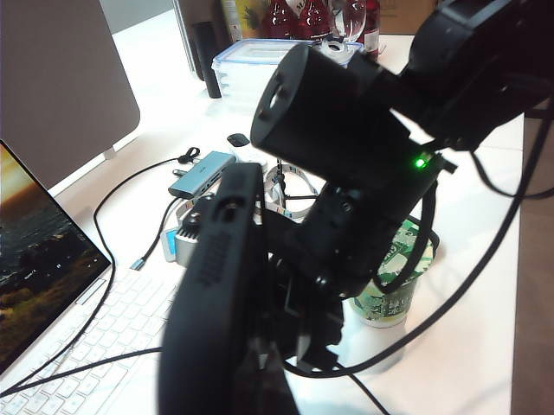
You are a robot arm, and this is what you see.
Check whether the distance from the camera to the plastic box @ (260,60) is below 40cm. No
